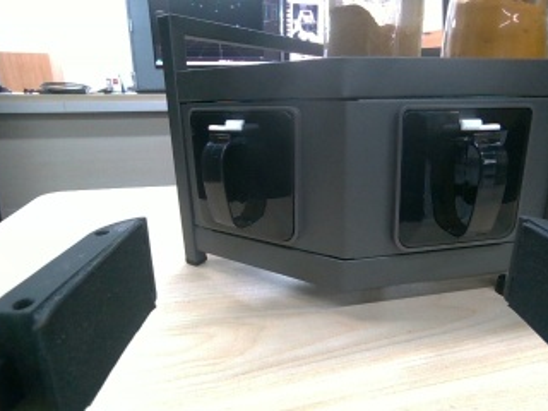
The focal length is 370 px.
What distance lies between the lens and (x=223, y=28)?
267mm

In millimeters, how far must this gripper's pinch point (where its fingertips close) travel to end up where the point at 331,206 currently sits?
82

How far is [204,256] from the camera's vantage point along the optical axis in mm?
280

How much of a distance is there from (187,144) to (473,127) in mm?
167

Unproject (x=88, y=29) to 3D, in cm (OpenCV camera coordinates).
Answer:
(-162.2, -153.6, 332.5)

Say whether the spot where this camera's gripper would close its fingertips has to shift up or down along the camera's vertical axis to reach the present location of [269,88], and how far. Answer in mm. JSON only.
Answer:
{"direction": "up", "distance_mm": 70}

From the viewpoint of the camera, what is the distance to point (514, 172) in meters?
0.20

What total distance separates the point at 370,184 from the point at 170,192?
1.166 ft

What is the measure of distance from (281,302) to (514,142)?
0.16 m

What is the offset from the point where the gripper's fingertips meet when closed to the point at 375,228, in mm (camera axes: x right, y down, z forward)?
(39, 5, 83)

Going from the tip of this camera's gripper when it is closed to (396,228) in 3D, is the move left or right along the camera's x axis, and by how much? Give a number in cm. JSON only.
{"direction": "right", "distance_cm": 5.0}

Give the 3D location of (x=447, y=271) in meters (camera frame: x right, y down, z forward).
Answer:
(0.101, 0.038, 0.210)

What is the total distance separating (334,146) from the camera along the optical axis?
184 millimetres

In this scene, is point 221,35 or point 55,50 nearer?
point 221,35

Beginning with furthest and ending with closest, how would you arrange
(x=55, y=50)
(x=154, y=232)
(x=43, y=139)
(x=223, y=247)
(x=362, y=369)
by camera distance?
(x=55, y=50), (x=43, y=139), (x=154, y=232), (x=223, y=247), (x=362, y=369)

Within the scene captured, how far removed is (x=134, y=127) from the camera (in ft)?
5.01

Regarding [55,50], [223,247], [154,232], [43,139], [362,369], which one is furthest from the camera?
[55,50]

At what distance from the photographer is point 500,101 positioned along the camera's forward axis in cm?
18.9

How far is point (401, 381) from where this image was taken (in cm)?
15.7

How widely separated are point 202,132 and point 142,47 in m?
1.84

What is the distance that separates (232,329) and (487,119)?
0.17 meters

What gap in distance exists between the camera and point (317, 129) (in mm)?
188

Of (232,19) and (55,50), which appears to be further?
(55,50)

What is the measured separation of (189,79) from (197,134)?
3.5cm

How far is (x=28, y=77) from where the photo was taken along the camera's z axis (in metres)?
3.38

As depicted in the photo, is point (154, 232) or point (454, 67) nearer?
point (454, 67)

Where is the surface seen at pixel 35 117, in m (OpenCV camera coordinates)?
(-0.894, -0.331, 1.434)
